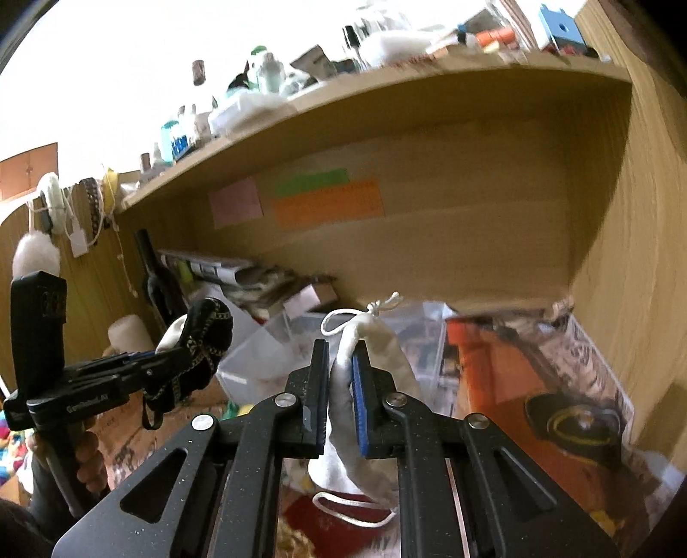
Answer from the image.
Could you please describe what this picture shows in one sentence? A black gripper is at a white drawstring pouch over a cluttered wooden desk with a curved shelf, while a hand at the left holds another gripper with a dark pouch.
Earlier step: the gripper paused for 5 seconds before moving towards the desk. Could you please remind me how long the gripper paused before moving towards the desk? The gripper paused for 5 seconds.
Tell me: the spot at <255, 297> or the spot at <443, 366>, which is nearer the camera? the spot at <443, 366>
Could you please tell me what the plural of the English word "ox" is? The plural of "ox" is "oxen".
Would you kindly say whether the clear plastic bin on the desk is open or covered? Open at the top
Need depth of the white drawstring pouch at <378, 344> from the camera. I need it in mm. about 124mm
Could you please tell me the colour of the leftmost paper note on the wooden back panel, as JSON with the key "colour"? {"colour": "pink"}
